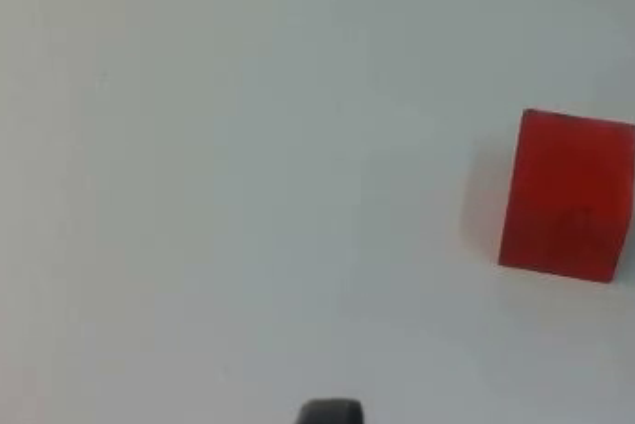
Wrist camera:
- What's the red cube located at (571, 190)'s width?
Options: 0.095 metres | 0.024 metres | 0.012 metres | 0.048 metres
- 0.048 metres
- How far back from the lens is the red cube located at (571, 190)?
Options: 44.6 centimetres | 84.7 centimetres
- 44.6 centimetres
